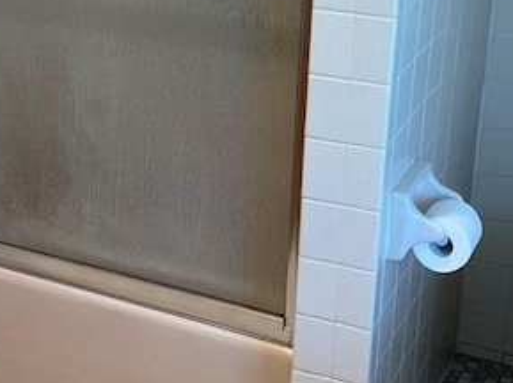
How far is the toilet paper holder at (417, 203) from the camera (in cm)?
183.0
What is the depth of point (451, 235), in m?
1.843
